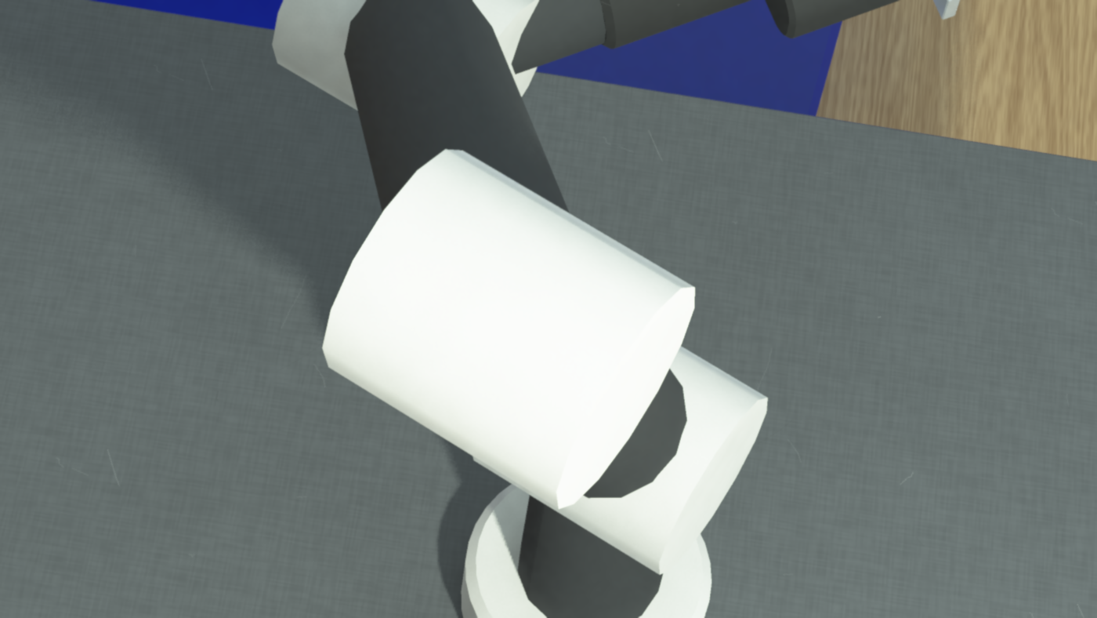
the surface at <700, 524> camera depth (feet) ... 3.8
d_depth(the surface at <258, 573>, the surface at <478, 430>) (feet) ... 1.2
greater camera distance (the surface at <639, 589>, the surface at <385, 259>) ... surface at <639, 589>
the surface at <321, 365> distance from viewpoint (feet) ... 4.4
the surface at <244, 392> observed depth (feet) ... 4.3
